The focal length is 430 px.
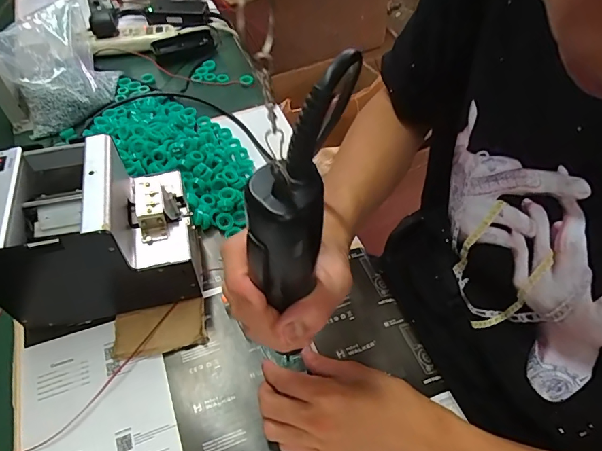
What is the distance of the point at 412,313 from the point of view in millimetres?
537

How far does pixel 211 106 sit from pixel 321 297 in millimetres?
510

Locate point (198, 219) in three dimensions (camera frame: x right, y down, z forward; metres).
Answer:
(-0.127, -0.008, 0.517)

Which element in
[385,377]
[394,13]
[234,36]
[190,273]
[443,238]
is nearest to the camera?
[385,377]

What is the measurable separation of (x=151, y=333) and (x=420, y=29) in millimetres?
393

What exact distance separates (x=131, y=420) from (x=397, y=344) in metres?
0.270

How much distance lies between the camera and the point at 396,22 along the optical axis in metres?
1.566

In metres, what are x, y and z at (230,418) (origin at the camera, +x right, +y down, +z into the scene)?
(-0.066, 0.181, 0.397)

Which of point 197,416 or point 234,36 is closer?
point 197,416

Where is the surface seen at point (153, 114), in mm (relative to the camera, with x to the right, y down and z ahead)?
(-223, -167, 631)

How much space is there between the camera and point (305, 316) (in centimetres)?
25.4

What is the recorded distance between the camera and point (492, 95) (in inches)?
13.09

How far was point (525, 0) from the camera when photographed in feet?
0.951

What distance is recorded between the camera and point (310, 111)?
0.177 m

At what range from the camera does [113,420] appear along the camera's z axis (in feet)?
1.279

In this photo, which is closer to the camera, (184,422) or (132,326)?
(184,422)

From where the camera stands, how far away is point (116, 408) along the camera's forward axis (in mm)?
396

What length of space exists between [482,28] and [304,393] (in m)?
0.318

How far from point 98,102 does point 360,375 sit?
56.0 centimetres

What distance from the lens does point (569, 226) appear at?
30.2cm

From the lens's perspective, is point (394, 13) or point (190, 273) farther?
point (394, 13)

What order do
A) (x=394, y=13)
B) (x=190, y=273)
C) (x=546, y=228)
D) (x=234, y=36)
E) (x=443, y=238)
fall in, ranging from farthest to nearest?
(x=394, y=13) > (x=234, y=36) > (x=443, y=238) > (x=190, y=273) > (x=546, y=228)

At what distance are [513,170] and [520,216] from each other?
36 mm
